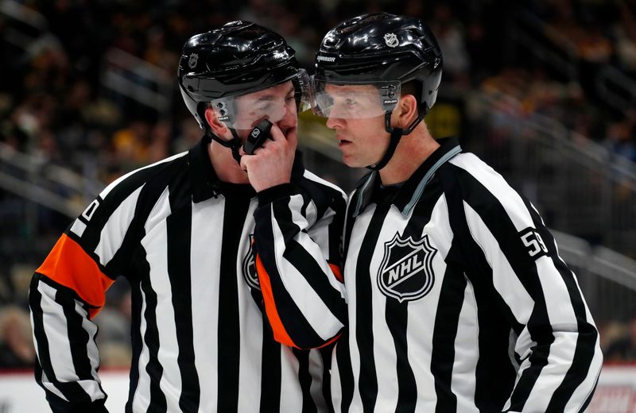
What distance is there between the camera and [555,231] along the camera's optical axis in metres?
14.2

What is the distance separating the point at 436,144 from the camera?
5.31 metres

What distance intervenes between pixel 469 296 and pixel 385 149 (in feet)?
2.02

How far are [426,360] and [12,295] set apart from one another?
7.95 m

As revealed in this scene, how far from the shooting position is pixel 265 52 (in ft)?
17.4

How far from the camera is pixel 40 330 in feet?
18.8

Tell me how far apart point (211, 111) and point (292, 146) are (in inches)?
11.8

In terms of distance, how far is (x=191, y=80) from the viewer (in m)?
5.45

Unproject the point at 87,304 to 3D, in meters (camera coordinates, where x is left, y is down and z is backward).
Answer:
(0.77, 0.33, -5.84)

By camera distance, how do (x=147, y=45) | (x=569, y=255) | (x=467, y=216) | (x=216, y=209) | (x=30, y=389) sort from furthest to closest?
1. (x=147, y=45)
2. (x=569, y=255)
3. (x=30, y=389)
4. (x=216, y=209)
5. (x=467, y=216)

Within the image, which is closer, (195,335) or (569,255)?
(195,335)

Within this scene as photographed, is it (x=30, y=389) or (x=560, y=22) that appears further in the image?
(x=560, y=22)

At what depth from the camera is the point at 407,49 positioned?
5012mm

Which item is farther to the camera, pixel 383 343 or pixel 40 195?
pixel 40 195

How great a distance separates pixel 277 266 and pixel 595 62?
1820 centimetres

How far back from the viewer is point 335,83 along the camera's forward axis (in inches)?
203

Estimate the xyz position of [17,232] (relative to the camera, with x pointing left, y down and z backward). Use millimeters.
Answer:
(2238, 193, -13023)

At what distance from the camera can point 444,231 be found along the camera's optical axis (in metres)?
4.86

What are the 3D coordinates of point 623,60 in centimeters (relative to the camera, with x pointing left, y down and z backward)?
(-400, -191, -2284)

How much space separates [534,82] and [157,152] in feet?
23.5

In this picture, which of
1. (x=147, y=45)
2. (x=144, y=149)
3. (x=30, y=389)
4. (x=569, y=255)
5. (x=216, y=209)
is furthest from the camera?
(x=147, y=45)

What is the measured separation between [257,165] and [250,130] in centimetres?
21

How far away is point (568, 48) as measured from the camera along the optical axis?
23625mm
